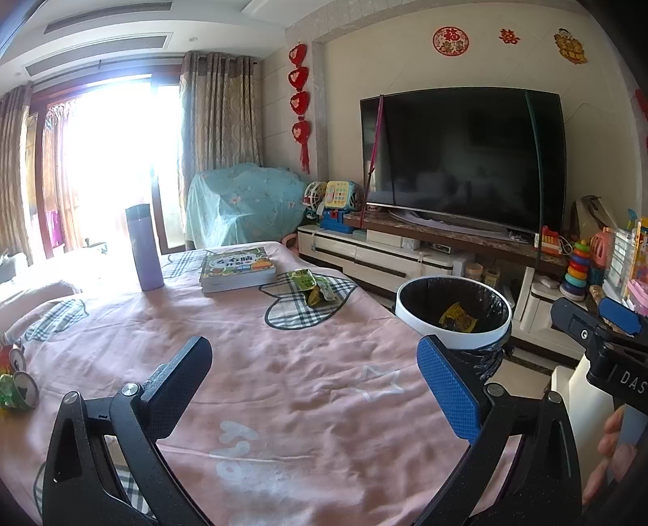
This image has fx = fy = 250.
The z-distance from the camera to the spot at (320, 340) is 12.9 inches.
The distance from the camera to the spot at (185, 198) exceeds that to the spot at (408, 424) by 77.0 inches.
Between the spot at (331, 447) and the spot at (165, 237), the object deeper in the scene is the spot at (165, 237).
